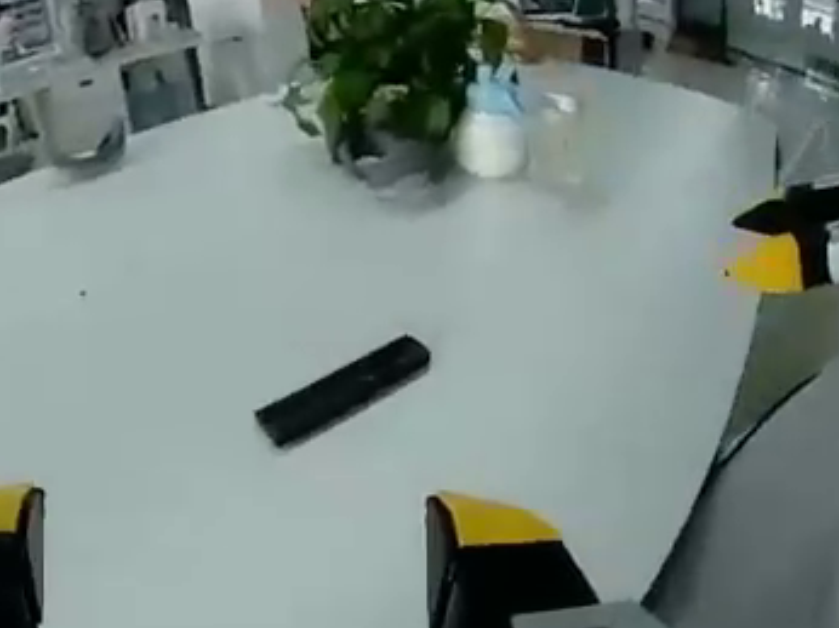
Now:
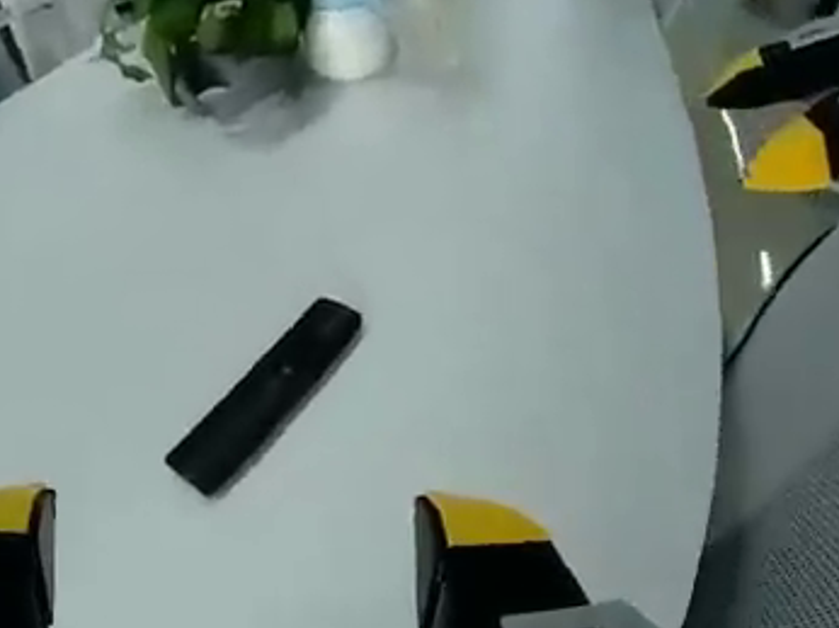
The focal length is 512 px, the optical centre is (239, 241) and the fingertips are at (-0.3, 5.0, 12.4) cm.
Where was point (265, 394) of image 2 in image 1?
[345, 387]
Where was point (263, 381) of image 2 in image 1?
[346, 378]
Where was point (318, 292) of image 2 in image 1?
[406, 330]
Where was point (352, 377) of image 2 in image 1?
[415, 395]
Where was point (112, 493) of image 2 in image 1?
[204, 432]
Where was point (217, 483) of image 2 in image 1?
[289, 439]
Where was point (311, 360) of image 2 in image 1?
[386, 374]
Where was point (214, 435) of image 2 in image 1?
[300, 405]
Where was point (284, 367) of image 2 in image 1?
[367, 374]
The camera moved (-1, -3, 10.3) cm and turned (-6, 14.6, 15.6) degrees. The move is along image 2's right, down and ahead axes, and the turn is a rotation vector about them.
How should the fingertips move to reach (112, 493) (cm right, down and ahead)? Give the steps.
Same point in image 1: (204, 432)
Lens distortion: too large to triangulate
Depth by eye: about 27.3 cm
Right of the camera: about -7.6 cm
Down from the camera: about 15.0 cm
Offset = (right, down, depth) - fingertips = (-7.6, 15.0, 27.3) - (-0.3, 5.0, 12.4) = (-7.3, 10.0, 14.9) cm
Between the fingers? no
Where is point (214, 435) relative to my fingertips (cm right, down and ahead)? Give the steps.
Same point in image 1: (300, 405)
Lens distortion: small
Corrected for the turn = (300, 405) rotated by (6, -14.6, -15.6) degrees = (204, 343)
Disparity in y = 343 - 435 = -92 px
Pixels from centre = 343 - 241 = 102 px
Depth = (focal length * move down - pixels from centre * move ahead) / disparity = (512 * (-3) - 102 * 10.3) / (-92) = (-1536 - 1050.6) / (-92) = -2586.6 / (-92) = 28.1 cm
Right of the camera: about -1.4 cm
Down from the camera: about 11.2 cm
Offset = (right, down, depth) - fingertips = (-1.4, 11.2, 28.1) - (-0.3, 5.0, 12.4) = (-1.1, 6.2, 15.7) cm
Between the fingers? no
